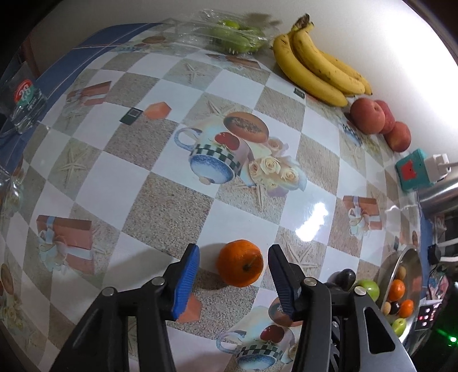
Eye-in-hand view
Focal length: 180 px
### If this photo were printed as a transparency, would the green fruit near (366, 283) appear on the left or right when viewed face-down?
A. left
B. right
A

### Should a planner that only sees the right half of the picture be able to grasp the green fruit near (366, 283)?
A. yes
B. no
A

